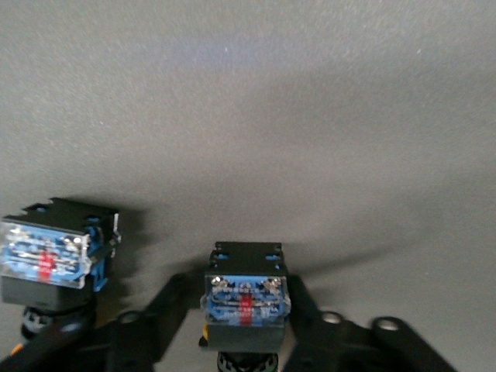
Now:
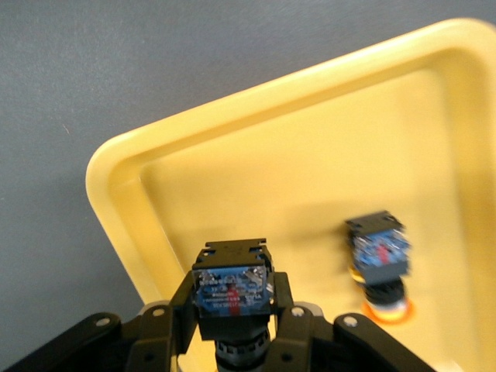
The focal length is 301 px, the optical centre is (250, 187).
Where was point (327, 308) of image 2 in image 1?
out of view
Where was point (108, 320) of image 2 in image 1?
on the gripper
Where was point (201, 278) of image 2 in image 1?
moved
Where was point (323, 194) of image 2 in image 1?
out of view
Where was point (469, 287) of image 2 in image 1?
out of view
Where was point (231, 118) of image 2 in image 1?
out of view
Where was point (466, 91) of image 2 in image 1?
out of view
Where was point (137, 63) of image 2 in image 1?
out of view
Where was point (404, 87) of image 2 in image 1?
out of view
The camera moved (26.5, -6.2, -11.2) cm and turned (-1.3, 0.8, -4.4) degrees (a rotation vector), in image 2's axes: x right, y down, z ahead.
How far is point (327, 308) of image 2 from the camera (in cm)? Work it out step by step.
In image 1: out of view, so can't triangulate
Depth by eye: about 25.8 cm
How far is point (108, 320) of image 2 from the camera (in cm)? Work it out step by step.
In image 1: it moves with the camera, so can't triangulate
Depth by eye: about 11.0 cm
